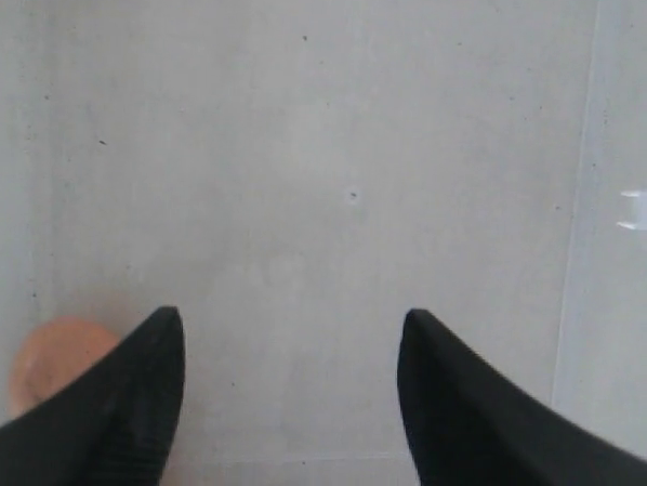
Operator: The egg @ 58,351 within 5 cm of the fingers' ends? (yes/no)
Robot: no
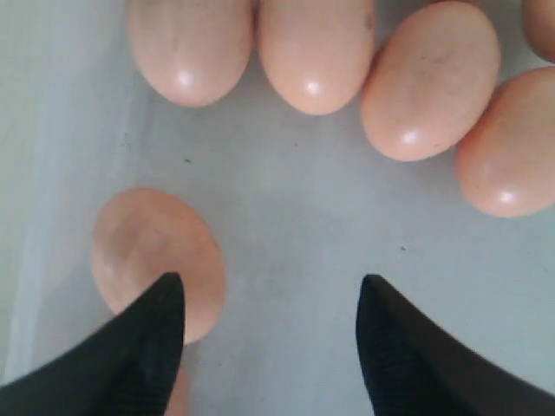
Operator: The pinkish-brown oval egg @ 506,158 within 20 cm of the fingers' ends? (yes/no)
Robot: yes
